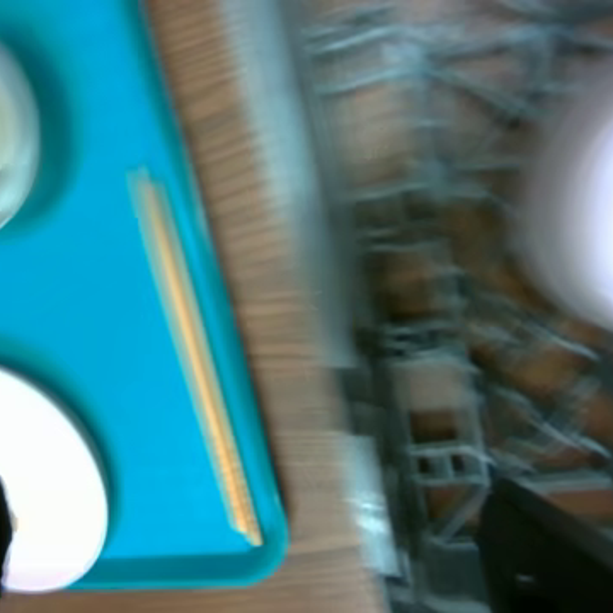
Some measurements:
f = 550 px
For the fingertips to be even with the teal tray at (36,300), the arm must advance 25 cm.
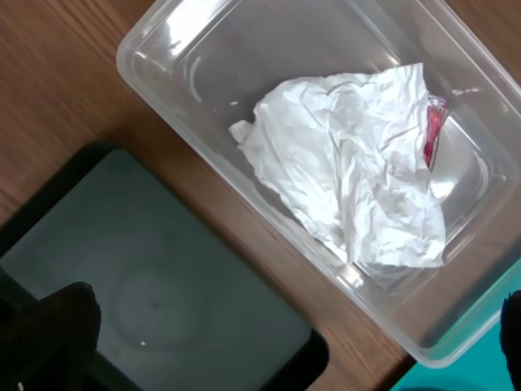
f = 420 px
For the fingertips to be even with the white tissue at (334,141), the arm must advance 24 cm.
